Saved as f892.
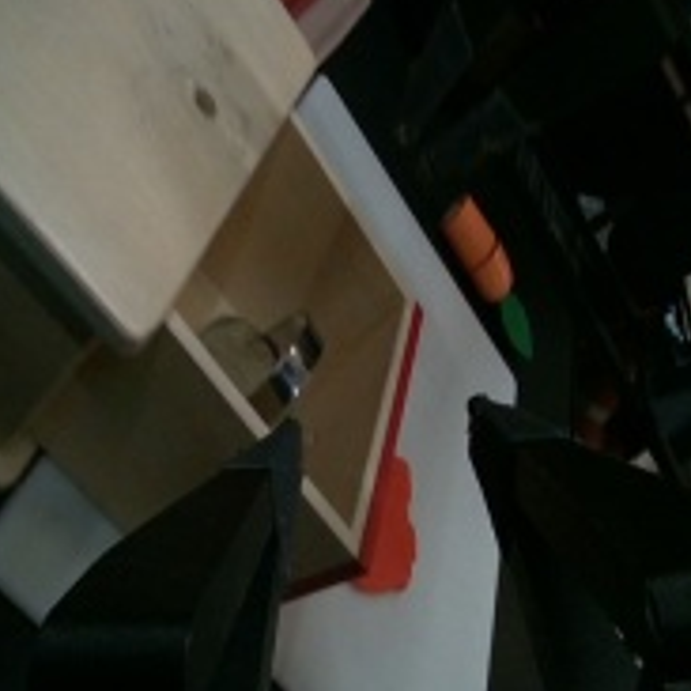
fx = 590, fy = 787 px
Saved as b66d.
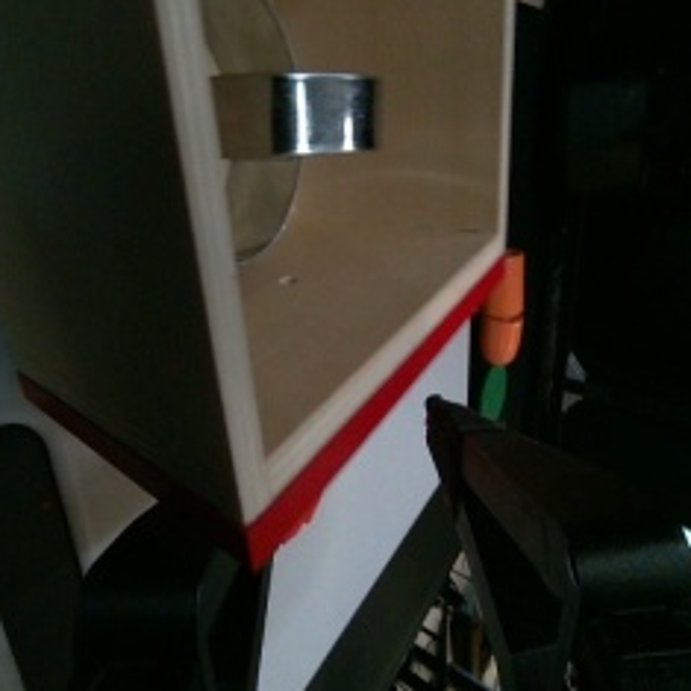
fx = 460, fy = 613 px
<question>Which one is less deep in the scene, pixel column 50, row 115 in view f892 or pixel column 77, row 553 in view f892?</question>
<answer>pixel column 50, row 115 in view f892</answer>
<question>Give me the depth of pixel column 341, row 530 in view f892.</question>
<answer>20 centimeters</answer>
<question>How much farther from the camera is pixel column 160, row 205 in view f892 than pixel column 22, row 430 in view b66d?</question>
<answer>3 centimeters</answer>
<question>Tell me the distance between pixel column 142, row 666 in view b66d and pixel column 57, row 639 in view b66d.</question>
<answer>12 centimeters</answer>
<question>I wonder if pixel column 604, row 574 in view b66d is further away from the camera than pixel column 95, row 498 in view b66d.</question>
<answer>nope</answer>
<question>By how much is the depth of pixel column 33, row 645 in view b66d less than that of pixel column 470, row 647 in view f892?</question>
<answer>23 centimeters</answer>
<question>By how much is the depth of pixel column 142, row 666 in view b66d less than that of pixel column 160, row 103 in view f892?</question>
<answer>11 centimeters</answer>
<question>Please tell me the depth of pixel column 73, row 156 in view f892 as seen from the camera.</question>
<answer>15 centimeters</answer>
